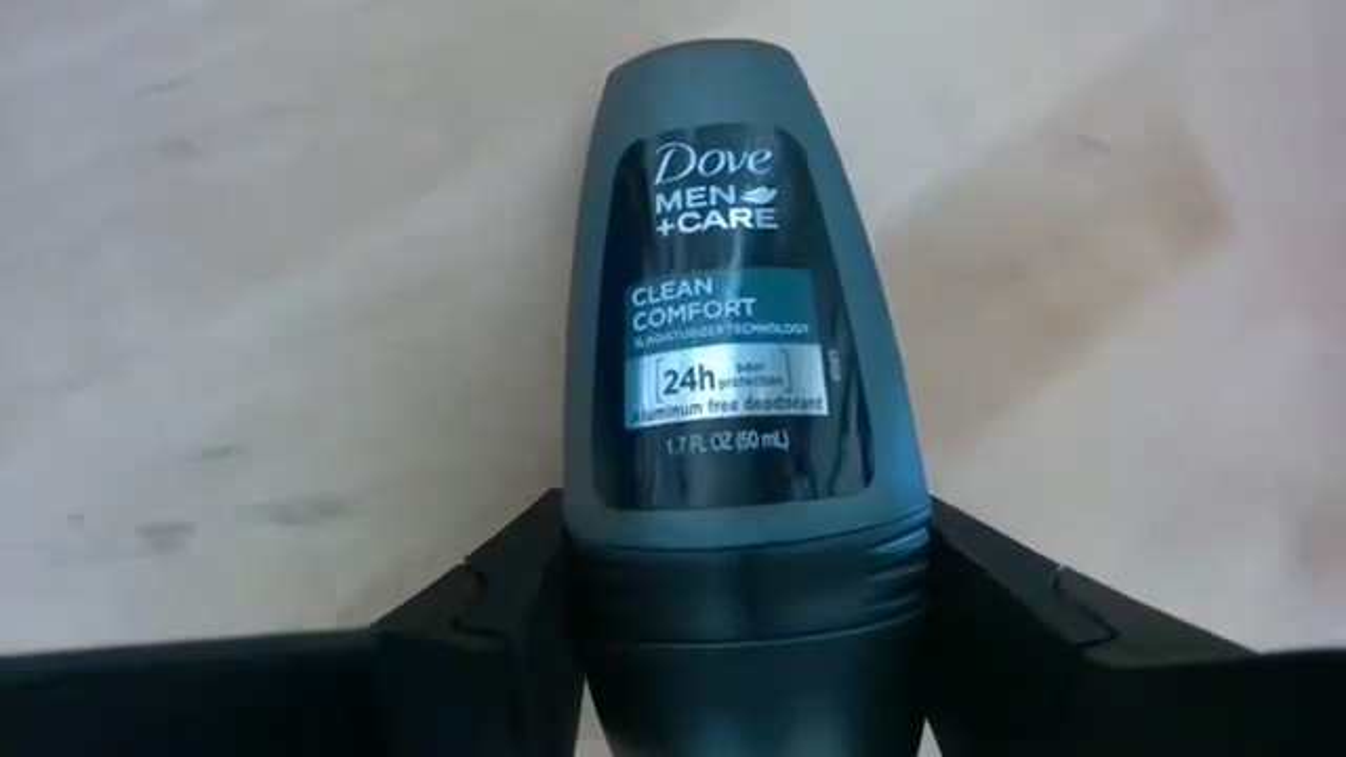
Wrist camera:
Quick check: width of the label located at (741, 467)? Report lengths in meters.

about 0.029 m

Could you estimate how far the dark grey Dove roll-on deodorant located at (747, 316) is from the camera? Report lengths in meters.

about 0.078 m

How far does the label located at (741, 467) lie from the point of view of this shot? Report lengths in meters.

about 0.074 m

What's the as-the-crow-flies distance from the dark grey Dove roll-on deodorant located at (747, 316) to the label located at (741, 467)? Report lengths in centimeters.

about 1.7 cm

